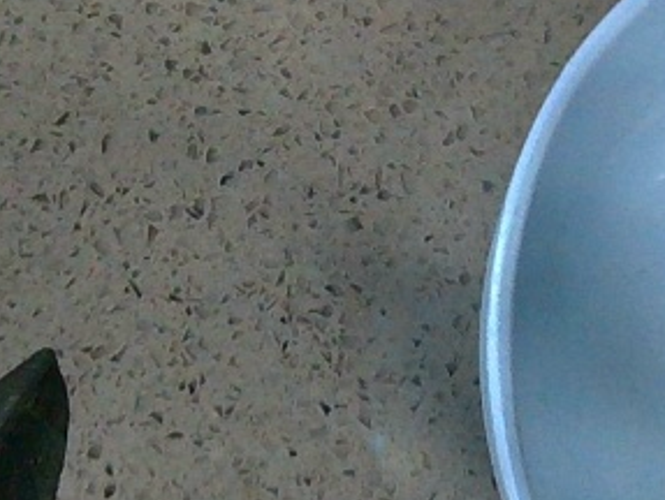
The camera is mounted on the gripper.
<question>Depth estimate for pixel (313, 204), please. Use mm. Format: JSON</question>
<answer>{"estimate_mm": 171}</answer>
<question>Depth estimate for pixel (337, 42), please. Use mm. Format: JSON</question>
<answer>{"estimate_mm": 177}</answer>
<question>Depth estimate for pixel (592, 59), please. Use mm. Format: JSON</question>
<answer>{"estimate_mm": 116}</answer>
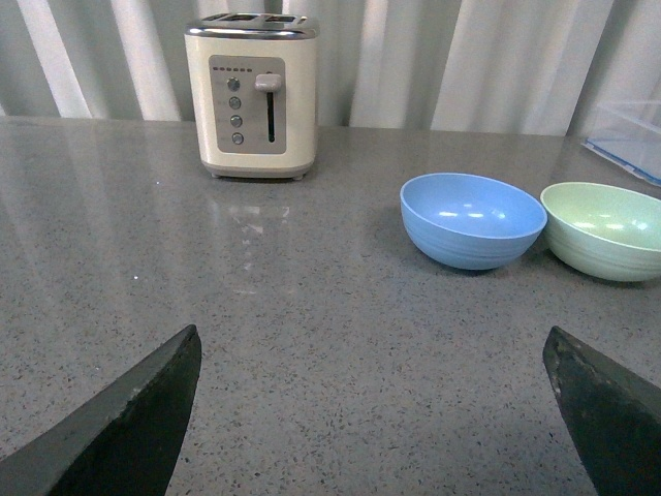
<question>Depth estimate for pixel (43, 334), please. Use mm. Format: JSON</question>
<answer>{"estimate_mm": 301}</answer>
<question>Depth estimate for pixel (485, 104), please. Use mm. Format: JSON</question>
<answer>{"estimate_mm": 771}</answer>
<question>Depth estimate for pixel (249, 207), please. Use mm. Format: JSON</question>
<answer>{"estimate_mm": 486}</answer>
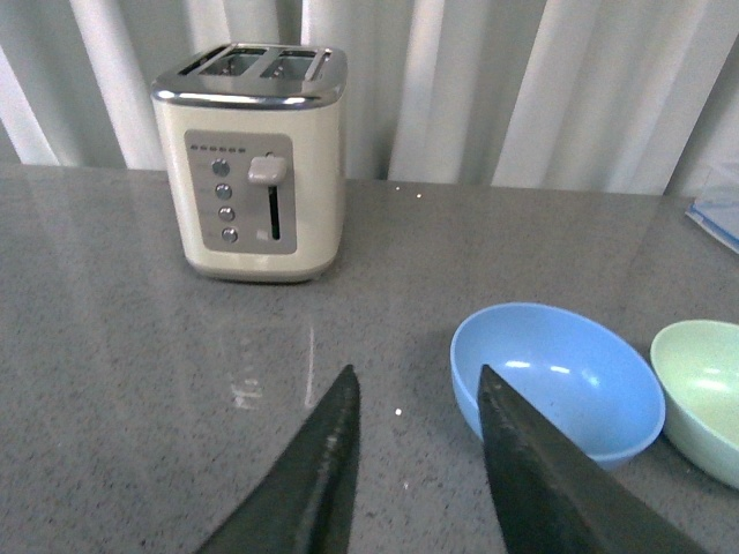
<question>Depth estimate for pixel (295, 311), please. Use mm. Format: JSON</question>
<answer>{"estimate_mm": 424}</answer>
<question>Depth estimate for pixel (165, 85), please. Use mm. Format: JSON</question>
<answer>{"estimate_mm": 353}</answer>
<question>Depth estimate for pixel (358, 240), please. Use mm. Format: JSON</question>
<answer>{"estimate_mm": 541}</answer>
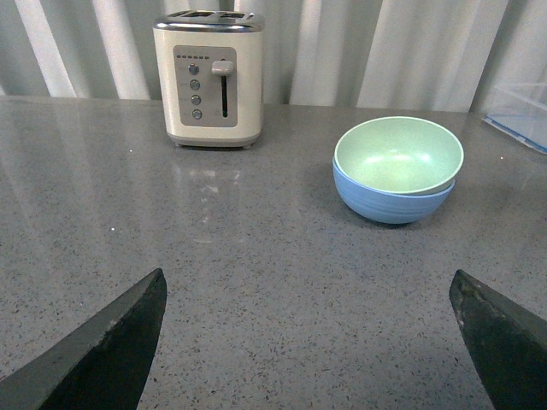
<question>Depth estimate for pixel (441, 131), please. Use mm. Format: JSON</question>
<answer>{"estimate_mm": 384}</answer>
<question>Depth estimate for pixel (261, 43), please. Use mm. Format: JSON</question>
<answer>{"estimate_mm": 466}</answer>
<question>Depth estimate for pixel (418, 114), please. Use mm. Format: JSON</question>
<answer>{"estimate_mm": 767}</answer>
